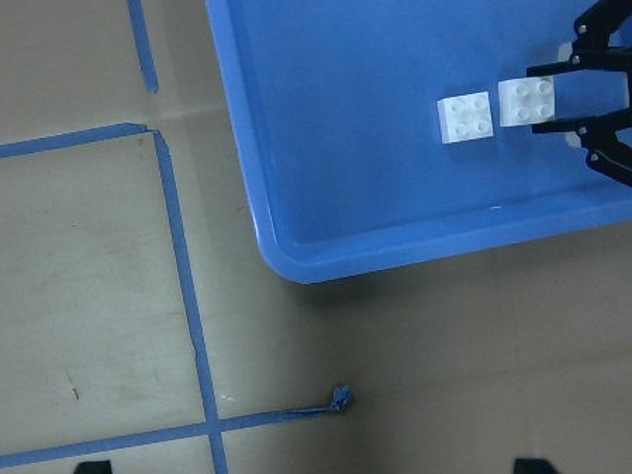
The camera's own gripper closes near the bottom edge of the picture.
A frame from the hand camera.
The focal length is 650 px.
<question>Give the distance from the end effector fingertips to the block at (x=463, y=114). (Unit: millimeters) Just the number.</question>
<answer>362</answer>
